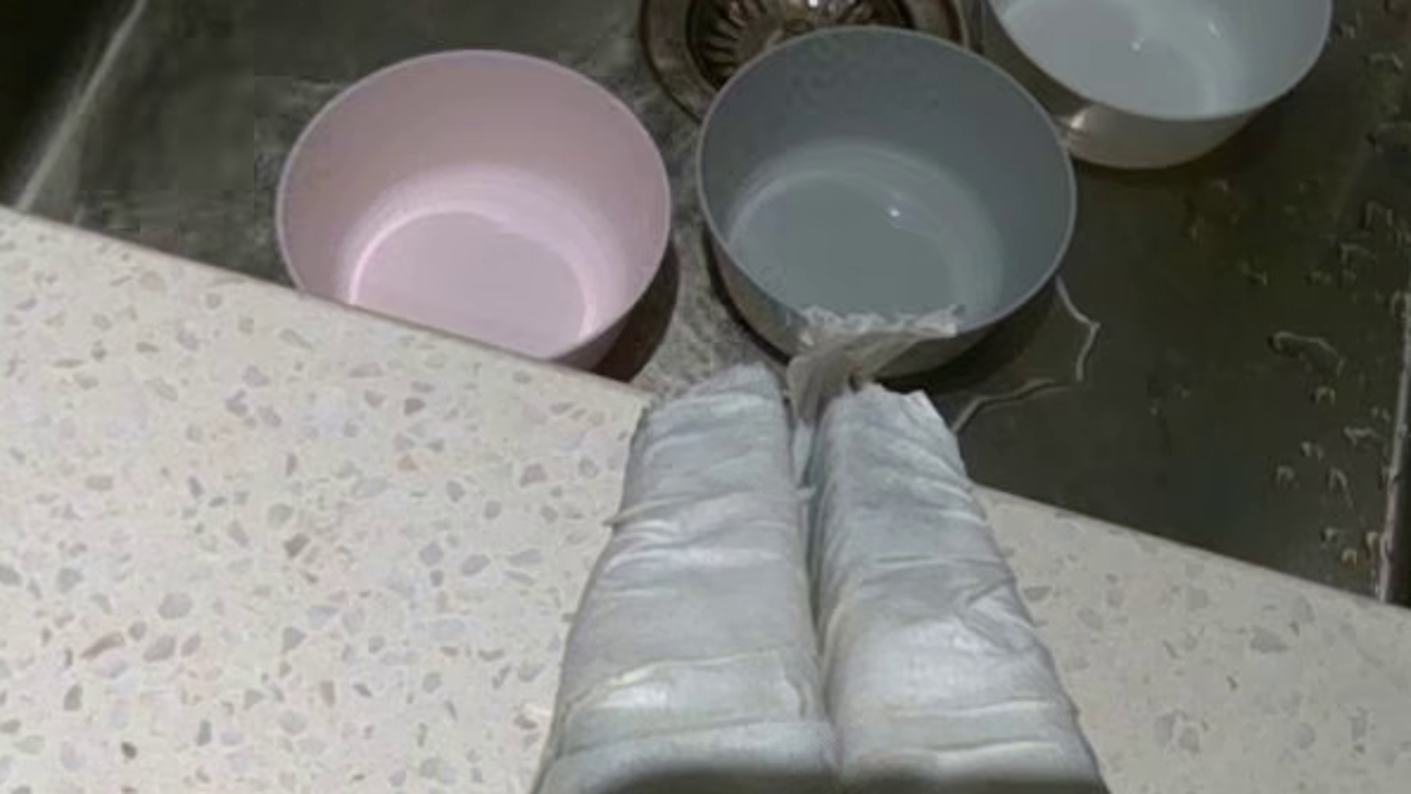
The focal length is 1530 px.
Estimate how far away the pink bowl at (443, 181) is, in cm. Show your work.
Physical size ≈ 12.4 cm
Edge pixels: (297, 140), (665, 244)
Size in the image = √((665 - 297)² + (244 - 140)²) = 382 px
Depth = focal length × physical size / size in the image = 1530 × 12.4 / 382 = 49.7 cm
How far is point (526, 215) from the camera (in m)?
0.52
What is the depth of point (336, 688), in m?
0.23
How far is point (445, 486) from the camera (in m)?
0.25
